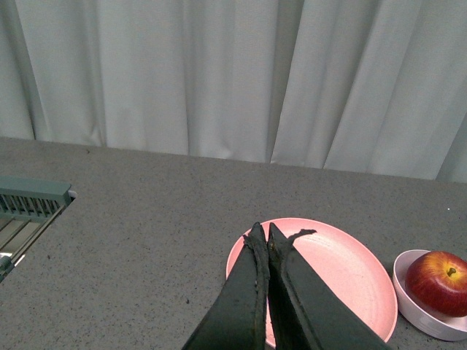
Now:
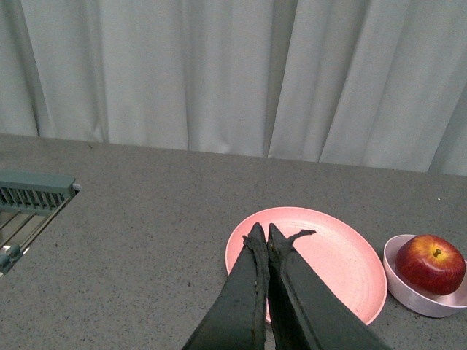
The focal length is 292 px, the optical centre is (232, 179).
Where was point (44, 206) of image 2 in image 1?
[38, 213]
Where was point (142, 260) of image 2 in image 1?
[139, 275]
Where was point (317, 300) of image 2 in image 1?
on the gripper
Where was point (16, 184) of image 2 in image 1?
[10, 190]
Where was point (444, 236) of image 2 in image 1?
[455, 250]
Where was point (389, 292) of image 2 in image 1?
[399, 312]
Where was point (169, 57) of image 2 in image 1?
[169, 60]
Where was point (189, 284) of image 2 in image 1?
[187, 302]
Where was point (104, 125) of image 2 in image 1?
[102, 128]
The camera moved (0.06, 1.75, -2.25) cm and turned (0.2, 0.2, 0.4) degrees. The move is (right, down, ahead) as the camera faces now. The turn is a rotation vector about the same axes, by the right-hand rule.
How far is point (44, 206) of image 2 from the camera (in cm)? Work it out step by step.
In image 1: (38, 213)
Lens distortion: small
With the camera's turn undone = (38, 213) rotated by (-0.2, -0.2, -0.4) degrees = (37, 215)
Disparity in y = 215 - 206 = 9 px, too small to triangulate
Estimated depth ~ 62.8 cm
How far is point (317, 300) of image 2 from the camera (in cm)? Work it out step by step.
In image 1: it moves with the camera, so can't triangulate
Estimated depth ~ 6.6 cm
